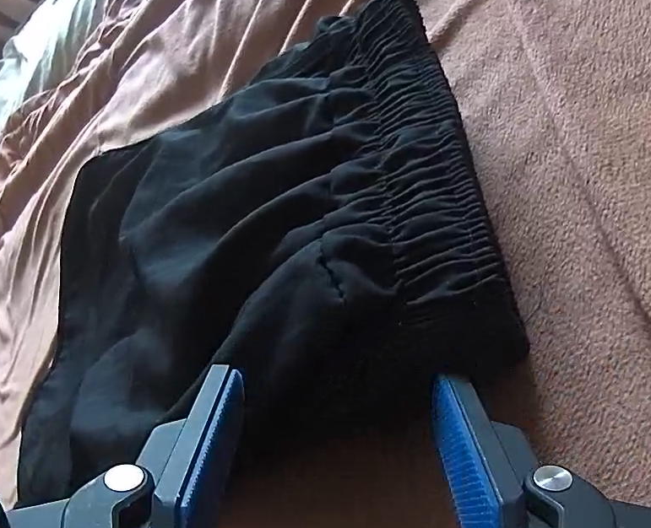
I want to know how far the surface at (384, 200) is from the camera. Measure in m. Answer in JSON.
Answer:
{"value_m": 0.143}
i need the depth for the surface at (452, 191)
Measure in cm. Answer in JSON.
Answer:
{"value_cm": 13.7}
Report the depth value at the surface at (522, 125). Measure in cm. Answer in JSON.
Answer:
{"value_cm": 15.8}
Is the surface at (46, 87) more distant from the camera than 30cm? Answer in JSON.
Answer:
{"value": true}
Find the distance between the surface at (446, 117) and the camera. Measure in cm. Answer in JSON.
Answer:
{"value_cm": 14.8}
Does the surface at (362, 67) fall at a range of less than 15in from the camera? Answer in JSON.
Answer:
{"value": true}
